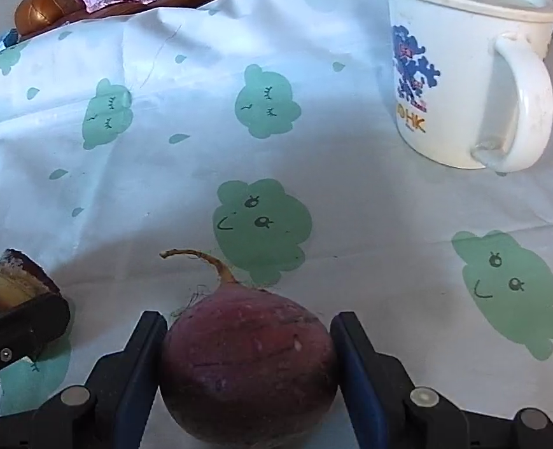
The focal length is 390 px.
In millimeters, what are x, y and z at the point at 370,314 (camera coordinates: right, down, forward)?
(36, 34, 144)

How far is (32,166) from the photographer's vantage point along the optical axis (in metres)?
0.239

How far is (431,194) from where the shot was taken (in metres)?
0.185

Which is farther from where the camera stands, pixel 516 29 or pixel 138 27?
pixel 138 27

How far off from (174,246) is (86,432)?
0.383 ft

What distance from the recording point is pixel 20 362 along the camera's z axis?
13.8 centimetres

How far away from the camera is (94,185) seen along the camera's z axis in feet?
0.713

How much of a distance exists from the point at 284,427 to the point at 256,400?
1.1cm

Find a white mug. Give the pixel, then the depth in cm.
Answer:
[465, 69], 15.2 cm

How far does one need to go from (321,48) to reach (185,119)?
0.108m

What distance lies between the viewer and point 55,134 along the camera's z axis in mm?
264

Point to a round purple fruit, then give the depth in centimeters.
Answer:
[249,355], 9.0 centimeters

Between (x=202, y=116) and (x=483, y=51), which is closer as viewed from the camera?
(x=483, y=51)

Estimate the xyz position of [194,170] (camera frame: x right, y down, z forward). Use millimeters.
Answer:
(-46, -31, 215)

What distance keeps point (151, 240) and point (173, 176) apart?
48mm

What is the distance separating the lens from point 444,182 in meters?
0.191

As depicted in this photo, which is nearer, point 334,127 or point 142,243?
point 142,243

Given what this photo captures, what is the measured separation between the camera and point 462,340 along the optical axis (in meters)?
0.131

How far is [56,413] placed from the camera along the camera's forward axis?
2.51 inches
